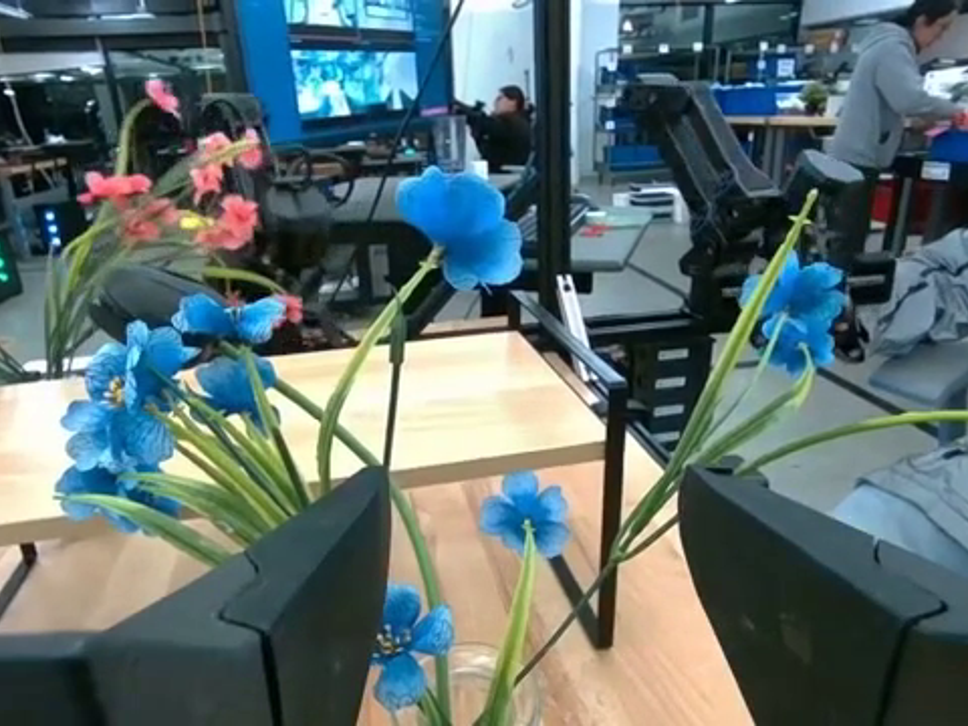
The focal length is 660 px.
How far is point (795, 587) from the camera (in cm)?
7.4
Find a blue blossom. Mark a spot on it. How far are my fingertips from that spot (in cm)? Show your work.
Where the fingertips would meet: pixel (529, 483), depth ≈ 11.0 cm
Blue blossom: pixel (448, 202), depth ≈ 16.8 cm
Forward = object depth - fingertip depth = 16.8 - 11.0 = 5.8 cm
Right of the fingertips ≈ -1.5 cm
Down from the fingertips ≈ -6.2 cm
Straight-line distance = sqrt(forward^2 + right^2 + down^2) = sqrt(5.8^2 + (-1.5)^2 + (-6.2)^2) = 8.6 cm
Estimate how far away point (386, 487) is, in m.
0.100
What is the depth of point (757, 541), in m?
0.082
